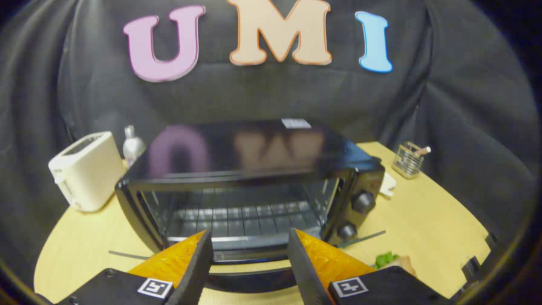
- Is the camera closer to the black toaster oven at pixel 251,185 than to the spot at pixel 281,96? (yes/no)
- Yes
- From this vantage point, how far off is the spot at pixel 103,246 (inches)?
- 9.4in
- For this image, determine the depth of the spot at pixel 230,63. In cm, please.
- 56.0cm
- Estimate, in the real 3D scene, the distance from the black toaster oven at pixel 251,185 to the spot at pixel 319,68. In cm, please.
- 57.9cm
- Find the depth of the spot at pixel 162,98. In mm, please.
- 570mm
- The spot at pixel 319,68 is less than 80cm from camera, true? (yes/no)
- Yes
